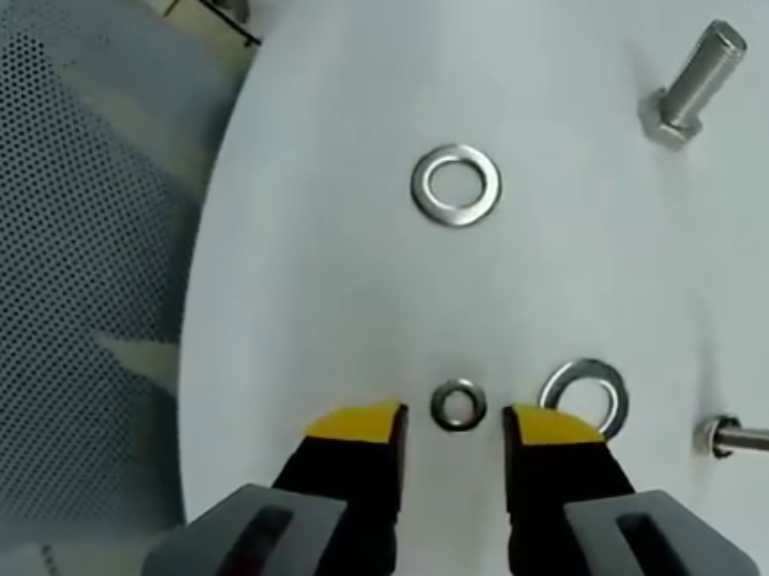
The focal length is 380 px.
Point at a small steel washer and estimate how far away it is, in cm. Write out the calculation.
Pixel: (457, 386)
Opposite edges: (430, 404), (486, 404)
Apparent size = 486 - 430 = 56 px
Physical size ≈ 1.9 cm
Distance from the camera = focal length · physical size / apparent size = 380 · 1.9 / 56 = 12.9 cm
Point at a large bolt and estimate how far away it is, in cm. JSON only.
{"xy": [668, 111], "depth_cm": 14.5}
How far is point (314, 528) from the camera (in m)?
0.053
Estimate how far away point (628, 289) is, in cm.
13.6
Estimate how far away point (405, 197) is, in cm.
15.1
